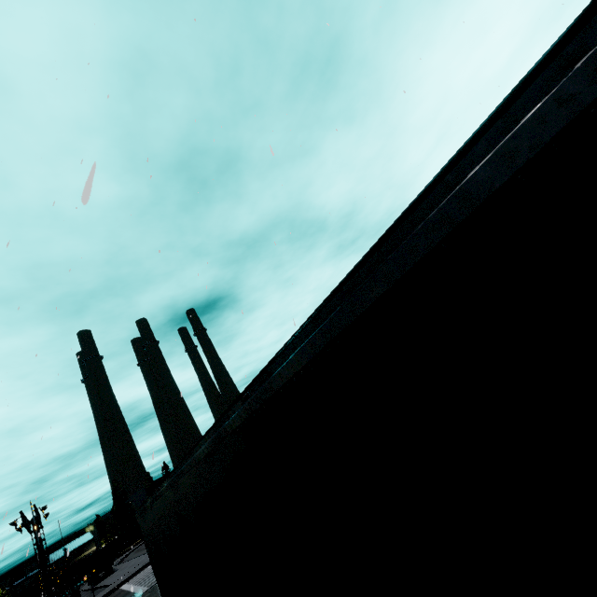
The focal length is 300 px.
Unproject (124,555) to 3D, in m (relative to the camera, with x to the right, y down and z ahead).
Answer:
(-38.76, 57.25, 66.50)

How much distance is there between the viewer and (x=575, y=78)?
0.94 meters

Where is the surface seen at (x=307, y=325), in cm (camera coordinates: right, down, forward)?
(6, 19, 212)

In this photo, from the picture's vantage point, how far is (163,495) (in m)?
6.31

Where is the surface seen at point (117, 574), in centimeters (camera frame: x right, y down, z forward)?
(-2249, 3417, 3700)

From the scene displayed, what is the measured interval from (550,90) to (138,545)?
10031 cm

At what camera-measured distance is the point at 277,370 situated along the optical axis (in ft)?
7.95

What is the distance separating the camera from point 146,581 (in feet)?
70.8

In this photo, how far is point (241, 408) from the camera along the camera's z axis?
3.00 meters

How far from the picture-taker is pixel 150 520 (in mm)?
7988

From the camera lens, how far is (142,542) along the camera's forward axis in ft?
240

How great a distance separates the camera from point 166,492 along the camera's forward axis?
6047 mm

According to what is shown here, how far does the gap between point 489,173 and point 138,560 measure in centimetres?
5283

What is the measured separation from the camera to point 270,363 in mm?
2498

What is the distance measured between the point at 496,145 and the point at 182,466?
231 inches

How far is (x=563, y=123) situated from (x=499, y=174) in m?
0.21
